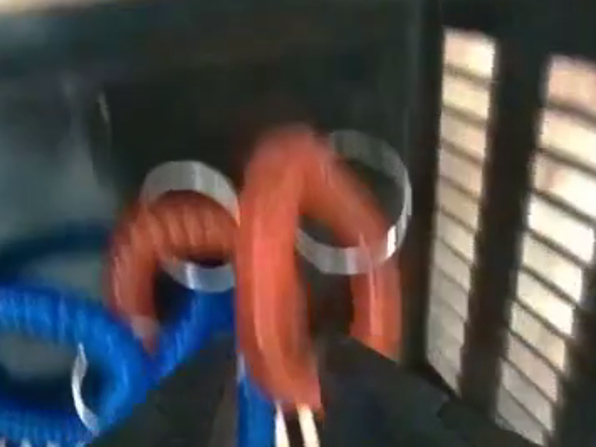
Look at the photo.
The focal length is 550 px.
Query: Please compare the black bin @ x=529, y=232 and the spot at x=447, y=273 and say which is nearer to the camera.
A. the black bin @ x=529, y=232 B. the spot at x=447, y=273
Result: A. the black bin @ x=529, y=232
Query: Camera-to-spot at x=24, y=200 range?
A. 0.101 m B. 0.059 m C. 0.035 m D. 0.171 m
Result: A. 0.101 m
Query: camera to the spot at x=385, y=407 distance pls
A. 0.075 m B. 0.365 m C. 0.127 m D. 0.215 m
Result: A. 0.075 m
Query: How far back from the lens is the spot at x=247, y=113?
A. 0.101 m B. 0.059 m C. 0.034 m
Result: A. 0.101 m
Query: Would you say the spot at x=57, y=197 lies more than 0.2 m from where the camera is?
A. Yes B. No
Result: B. No
